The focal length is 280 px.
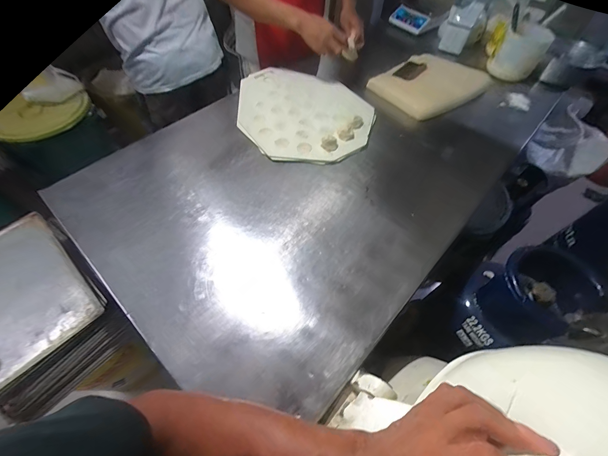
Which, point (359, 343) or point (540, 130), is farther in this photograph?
point (540, 130)

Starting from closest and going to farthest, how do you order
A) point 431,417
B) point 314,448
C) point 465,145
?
point 431,417 < point 314,448 < point 465,145

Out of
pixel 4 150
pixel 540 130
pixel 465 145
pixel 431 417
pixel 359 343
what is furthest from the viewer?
pixel 540 130

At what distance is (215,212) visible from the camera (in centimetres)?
69.6

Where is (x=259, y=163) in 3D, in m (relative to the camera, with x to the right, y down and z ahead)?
(-0.126, -0.183, 0.797)

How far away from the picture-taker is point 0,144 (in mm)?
1150

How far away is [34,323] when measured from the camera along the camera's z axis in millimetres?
673

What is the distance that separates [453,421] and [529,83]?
134.0cm

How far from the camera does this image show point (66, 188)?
778 mm

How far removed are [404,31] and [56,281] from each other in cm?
156.0

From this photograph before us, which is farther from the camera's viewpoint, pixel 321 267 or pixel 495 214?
pixel 495 214

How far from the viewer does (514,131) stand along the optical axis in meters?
0.926

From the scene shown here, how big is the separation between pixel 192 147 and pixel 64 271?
499 mm

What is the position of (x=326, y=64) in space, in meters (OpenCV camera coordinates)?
(0.086, -0.634, 1.087)

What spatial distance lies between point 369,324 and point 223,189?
1.581 feet

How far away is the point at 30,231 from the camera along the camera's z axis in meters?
0.825

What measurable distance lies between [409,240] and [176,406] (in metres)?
0.573

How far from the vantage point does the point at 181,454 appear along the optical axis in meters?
0.267

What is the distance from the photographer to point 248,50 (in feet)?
3.432

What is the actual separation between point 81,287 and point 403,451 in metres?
0.855

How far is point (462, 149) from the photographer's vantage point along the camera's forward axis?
34.00 inches

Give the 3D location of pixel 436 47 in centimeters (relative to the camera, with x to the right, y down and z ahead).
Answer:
(55.1, -75.0, 116.4)

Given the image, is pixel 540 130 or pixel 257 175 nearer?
pixel 257 175
